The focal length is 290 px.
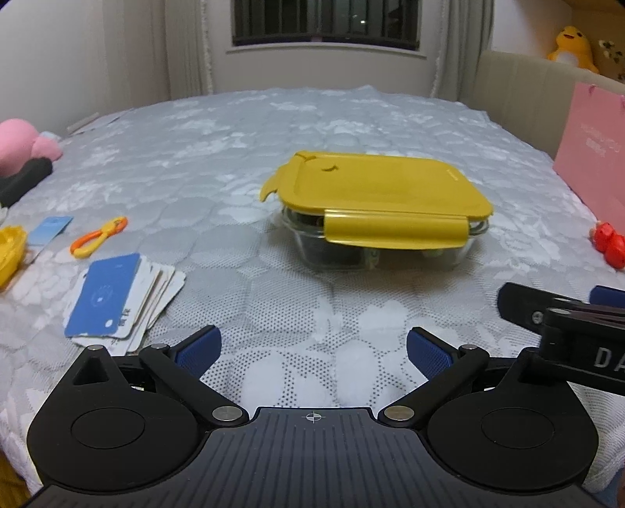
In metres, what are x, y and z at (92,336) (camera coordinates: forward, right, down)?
(0.187, -0.184, 0.064)

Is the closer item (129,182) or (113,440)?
(113,440)

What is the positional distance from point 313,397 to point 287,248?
0.510 feet

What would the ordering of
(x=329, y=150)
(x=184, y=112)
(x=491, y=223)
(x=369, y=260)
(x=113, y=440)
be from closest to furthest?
1. (x=113, y=440)
2. (x=369, y=260)
3. (x=491, y=223)
4. (x=329, y=150)
5. (x=184, y=112)

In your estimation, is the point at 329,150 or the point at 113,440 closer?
the point at 113,440

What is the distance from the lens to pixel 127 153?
561mm

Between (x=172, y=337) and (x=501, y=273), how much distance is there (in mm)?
312

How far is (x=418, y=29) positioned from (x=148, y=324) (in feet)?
7.56

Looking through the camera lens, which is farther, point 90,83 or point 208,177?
point 90,83

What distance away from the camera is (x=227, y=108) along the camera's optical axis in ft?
2.73

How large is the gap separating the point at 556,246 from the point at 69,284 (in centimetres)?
60.5

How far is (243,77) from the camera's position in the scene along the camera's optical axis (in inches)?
70.14

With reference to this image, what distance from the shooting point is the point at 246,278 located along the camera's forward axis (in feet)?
0.84

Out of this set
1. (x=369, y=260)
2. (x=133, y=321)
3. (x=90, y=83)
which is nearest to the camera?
(x=133, y=321)

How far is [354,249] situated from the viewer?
0.26 m

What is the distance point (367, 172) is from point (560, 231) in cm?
32.7

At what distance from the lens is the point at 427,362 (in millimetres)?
117

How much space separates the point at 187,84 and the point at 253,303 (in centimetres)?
215.8

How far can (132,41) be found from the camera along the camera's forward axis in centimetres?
118.4

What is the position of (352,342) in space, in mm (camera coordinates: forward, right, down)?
(204, 29, 60)

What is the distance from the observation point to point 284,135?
1.874 ft

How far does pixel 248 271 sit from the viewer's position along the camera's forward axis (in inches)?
10.33

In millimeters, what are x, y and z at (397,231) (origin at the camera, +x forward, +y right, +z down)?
(210, 63, -20)
